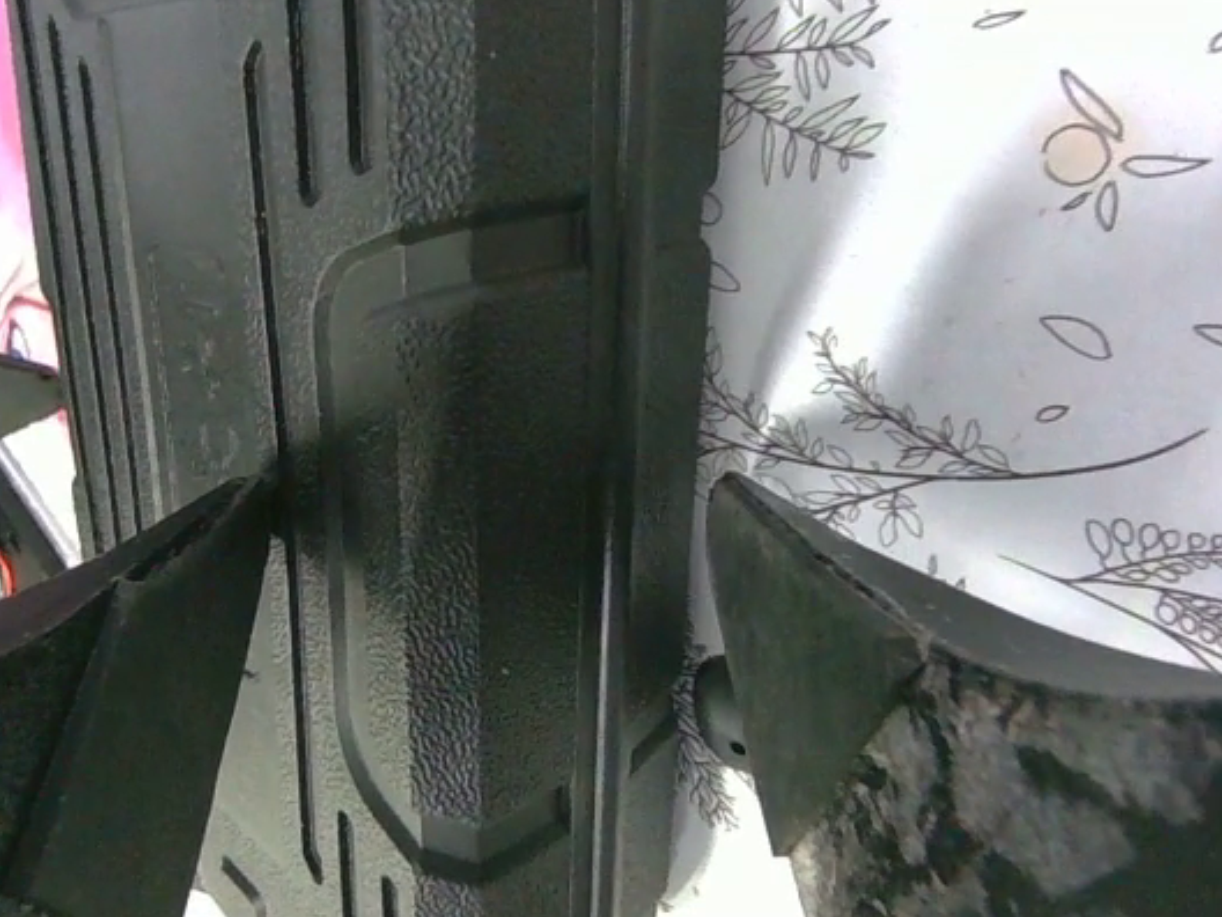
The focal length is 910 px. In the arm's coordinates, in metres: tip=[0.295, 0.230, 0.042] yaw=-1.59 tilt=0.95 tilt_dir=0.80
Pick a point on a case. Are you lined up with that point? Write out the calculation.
Case: pixel (436, 390)
Where the gripper would land if lowered vertically: (487, 489)
Offset right in the picture ≈ 0.018 m, after correcting for the viewing angle (in raw pixels, the point is left of the landing spot)
Offset up in the picture ≈ 0.027 m
Picture right, in the arm's axes = (cos(yaw), sin(yaw)) = (cos(-1.59), sin(-1.59)) = (-0.019, -1.000)
Picture up, in the arm's axes = (-sin(yaw), cos(yaw)) = (1.000, -0.019)
Move = offset right × picture right + offset up × picture up = 0.018 × (-0.019, -1.000) + 0.027 × (1.000, -0.019) = (0.027, -0.019) m
Goal = tip + move = (0.295, 0.230) + (0.027, -0.019) = (0.322, 0.211) m
Length of the move = √(0.027² + (-0.019)²) = 0.033 m
Lined up (within 0.02 m)? 0.033 ≥ 0.02, so no
